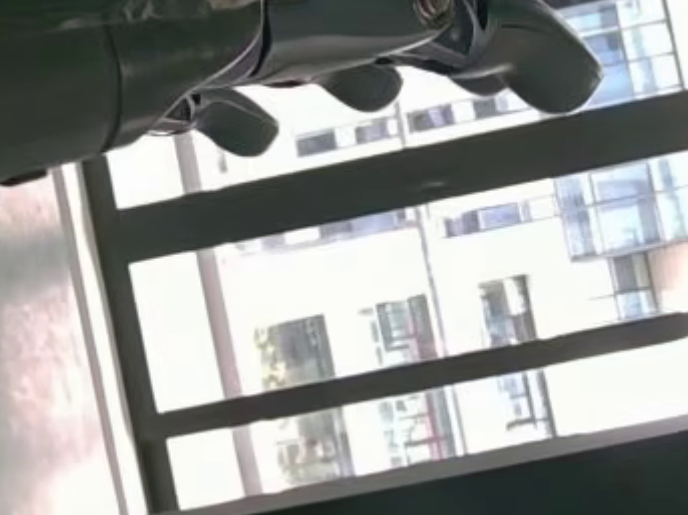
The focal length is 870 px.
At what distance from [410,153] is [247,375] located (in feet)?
2.156

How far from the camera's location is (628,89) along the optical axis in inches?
78.32

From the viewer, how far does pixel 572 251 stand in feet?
6.562

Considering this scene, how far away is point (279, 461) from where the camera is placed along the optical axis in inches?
81.13

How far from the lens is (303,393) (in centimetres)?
204.4

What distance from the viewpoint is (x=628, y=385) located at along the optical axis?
1949mm

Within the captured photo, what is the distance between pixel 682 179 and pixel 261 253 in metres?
1.001

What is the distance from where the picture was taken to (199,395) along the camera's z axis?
2.088 m

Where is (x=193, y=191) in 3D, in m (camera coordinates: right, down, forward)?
(-0.361, -0.157, 2.118)

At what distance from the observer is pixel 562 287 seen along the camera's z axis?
199.7cm

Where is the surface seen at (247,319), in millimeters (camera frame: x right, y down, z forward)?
(-230, 153, 2093)

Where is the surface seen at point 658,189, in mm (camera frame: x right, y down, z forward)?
(729, -156, 1979)

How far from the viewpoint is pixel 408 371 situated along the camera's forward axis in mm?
2018

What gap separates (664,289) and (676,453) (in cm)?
174.3

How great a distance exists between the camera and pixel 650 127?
1.952 metres

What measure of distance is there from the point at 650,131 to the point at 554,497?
1.775 metres
